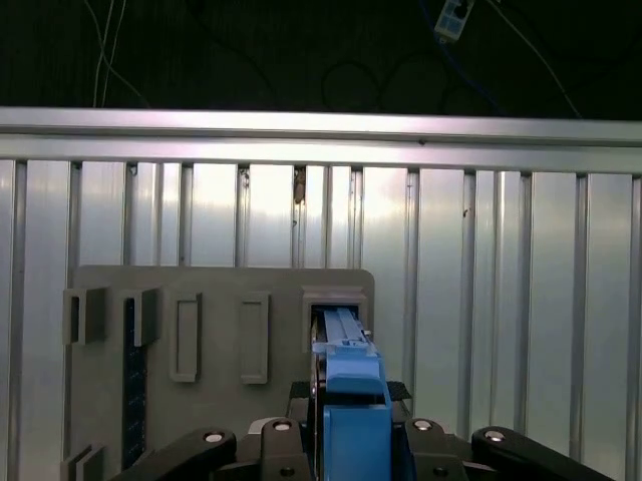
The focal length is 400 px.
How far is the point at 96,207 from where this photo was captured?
0.281 m

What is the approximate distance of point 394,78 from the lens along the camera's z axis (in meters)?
1.114

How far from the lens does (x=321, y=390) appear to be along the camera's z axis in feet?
0.449

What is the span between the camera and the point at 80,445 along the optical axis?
27.3 cm

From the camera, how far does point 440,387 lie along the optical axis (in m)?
0.279

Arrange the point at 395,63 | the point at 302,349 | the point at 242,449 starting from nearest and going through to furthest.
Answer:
the point at 242,449
the point at 302,349
the point at 395,63

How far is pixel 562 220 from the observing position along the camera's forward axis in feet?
0.920

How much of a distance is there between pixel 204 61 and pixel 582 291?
1.134 meters

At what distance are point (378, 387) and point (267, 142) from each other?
203 millimetres

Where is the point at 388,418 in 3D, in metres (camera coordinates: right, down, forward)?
(0.022, 0.053, 0.122)

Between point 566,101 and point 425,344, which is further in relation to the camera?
point 566,101

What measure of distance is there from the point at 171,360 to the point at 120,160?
0.476 feet

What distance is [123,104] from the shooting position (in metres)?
1.135

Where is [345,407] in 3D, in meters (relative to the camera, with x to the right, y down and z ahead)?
(0.008, 0.051, 0.124)

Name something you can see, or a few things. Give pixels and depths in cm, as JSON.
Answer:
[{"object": "grey holder", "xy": [212, 332], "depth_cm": 27.0}]

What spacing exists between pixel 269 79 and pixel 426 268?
3.263 ft

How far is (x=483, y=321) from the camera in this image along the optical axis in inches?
11.03

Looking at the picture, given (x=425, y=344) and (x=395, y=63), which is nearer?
(x=425, y=344)
